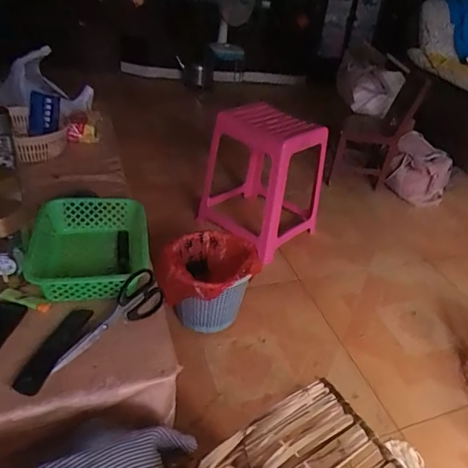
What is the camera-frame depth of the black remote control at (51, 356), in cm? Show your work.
Opposite edges: (86, 309), (19, 392)
Actual size parallel to the image plane: about 15.1 cm
Apparent size = sqrt((86 - 19)^2 + (392 - 309)^2) = 107 px
Focal length: about 420 px
Depth = focal length * actual size / apparent size = 420 * 15.1 / 107 = 59.3 cm
